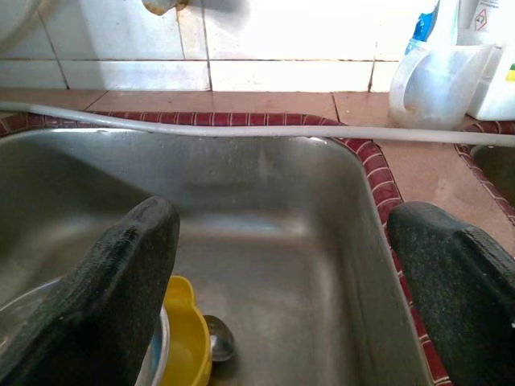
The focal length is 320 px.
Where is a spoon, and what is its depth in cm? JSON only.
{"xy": [222, 341], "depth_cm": 28.9}
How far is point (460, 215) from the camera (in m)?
0.22
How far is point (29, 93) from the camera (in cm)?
41.7
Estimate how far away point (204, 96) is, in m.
0.40
